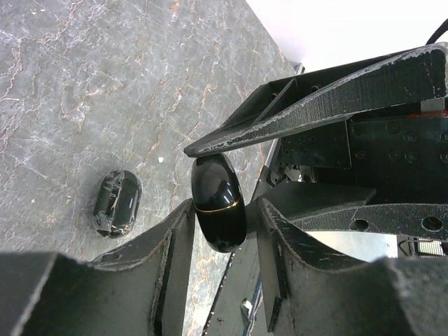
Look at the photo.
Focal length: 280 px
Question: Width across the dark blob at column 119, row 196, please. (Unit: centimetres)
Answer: 3.7 cm.

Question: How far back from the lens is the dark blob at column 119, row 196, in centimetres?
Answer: 25.5 cm.

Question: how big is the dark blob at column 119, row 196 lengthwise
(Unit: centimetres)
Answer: 6.3 cm.

